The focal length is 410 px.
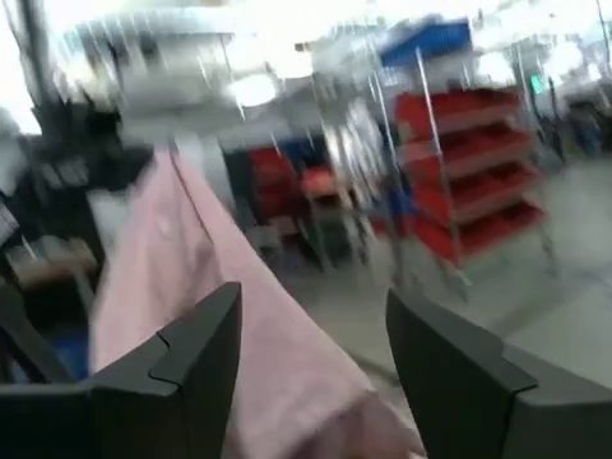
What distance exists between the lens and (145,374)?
59mm

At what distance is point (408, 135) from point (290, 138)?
187.1 cm

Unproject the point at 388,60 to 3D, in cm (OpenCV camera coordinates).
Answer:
(61.0, -126.6, 314.6)

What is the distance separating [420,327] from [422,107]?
3166mm

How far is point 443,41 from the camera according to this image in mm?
2923

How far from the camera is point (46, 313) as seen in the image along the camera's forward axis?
7.654ft

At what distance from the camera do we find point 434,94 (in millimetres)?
3076

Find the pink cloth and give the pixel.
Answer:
[194,273]

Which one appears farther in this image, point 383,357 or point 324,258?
point 324,258

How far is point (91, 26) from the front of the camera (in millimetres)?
3598

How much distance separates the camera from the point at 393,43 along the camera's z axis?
3.089 meters

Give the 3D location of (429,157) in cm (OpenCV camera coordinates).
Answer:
(87.8, -51.7, 304.1)

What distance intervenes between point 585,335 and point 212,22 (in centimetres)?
393.0

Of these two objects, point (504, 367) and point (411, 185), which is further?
point (411, 185)

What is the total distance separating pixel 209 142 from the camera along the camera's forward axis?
4721 mm

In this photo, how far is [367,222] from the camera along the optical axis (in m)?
3.910

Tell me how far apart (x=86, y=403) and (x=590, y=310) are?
3007mm

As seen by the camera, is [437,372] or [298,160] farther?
[298,160]
